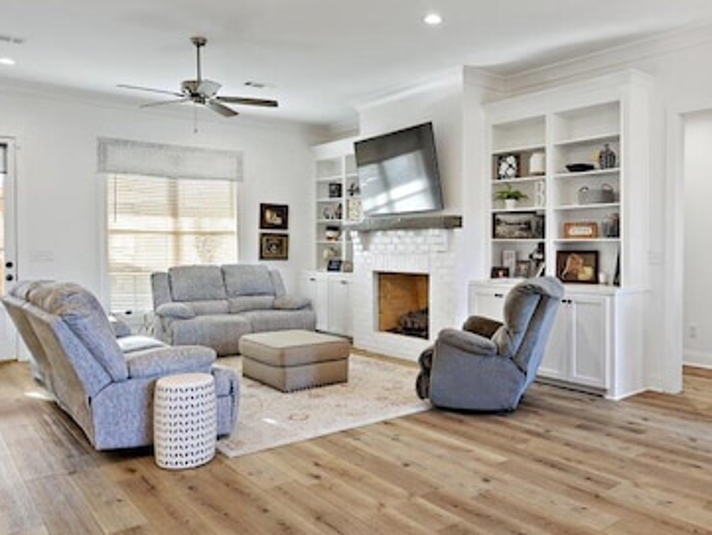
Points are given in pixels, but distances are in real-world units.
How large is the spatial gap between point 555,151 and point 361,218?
296 centimetres

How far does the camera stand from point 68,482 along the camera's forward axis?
3573mm

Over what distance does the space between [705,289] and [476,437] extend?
3.36 m

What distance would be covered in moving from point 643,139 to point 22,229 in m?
6.36

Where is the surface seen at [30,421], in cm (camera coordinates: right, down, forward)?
(-225, 109, 485)

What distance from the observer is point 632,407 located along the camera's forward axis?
4.42m

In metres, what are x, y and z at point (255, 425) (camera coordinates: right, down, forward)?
(-0.65, 1.07, 4.39)

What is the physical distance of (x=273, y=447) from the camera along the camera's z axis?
12.9ft

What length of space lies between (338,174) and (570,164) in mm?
4062

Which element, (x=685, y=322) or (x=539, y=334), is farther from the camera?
(x=685, y=322)

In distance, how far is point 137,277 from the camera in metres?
7.93

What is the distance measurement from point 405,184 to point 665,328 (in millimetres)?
3108

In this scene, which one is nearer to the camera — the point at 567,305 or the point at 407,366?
the point at 567,305

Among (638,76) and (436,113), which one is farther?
(436,113)

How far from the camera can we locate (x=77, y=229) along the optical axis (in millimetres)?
7537

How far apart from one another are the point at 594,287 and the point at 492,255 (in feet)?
4.89

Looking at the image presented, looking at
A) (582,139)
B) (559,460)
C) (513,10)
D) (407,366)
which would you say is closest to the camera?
(559,460)

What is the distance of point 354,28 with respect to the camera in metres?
4.95

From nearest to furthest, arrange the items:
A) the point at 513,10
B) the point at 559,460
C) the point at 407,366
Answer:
1. the point at 559,460
2. the point at 513,10
3. the point at 407,366

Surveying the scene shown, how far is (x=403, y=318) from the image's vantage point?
24.1ft

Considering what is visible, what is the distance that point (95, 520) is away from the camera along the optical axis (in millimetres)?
3062

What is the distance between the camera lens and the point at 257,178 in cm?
873

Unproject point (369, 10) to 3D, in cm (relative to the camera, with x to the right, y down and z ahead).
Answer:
(12, -188, 455)
